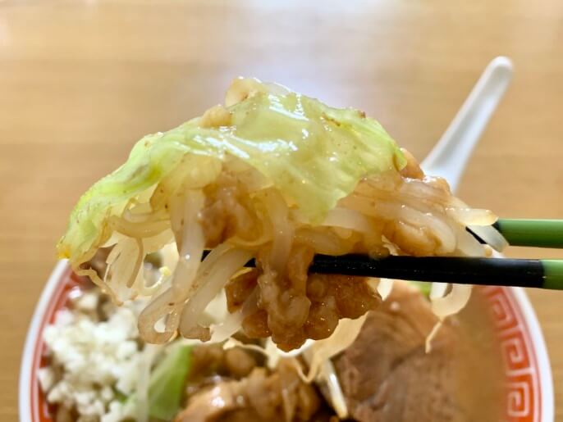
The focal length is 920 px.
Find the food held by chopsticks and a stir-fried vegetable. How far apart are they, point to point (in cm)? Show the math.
Food held by chopsticks: pixel (265, 216), depth ~ 25.1 cm
Stir-fried vegetable: pixel (254, 138), depth ~ 24.5 cm
Difference across the image ~ 2.1 cm
Depth difference = 25.1 - 24.5 = 0.6 cm
Total distance = sqrt(difference across the image**2 + depth difference**2) = sqrt(2.1**2 + 0.6**2) = 2.2 cm
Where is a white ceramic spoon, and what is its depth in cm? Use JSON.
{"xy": [467, 132], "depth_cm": 39.8}
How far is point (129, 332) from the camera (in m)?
0.365
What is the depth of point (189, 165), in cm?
24.3
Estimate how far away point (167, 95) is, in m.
0.469
